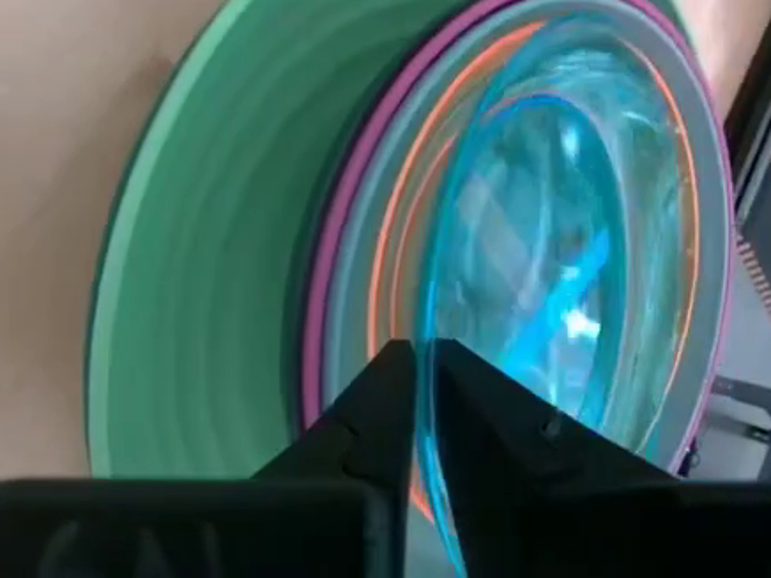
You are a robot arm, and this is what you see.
Give the horizontal offset in the image from the fingertips to the teal plate at [557, 296]. Report lengths in inches.
Best guess: 1.8 inches to the right.
Along the direction of approach, how far does the teal plate at [557, 296] lie ahead of the tips in inches?
Around 2.3 inches forward.
